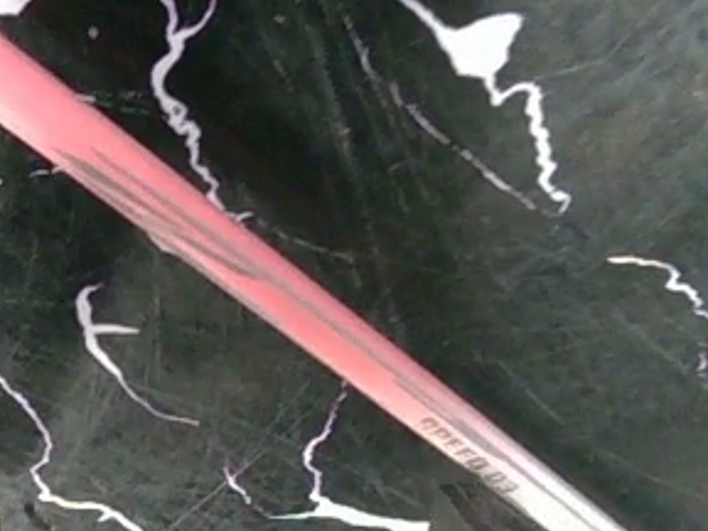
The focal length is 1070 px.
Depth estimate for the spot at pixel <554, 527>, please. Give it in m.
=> 0.163
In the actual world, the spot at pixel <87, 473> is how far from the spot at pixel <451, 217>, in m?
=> 0.064
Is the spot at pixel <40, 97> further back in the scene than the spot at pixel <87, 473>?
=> No.
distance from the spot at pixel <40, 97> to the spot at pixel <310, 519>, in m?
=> 0.082
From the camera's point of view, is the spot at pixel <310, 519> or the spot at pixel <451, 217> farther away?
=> spot at pixel <310, 519>
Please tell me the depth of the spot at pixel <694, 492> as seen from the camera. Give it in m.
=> 0.167
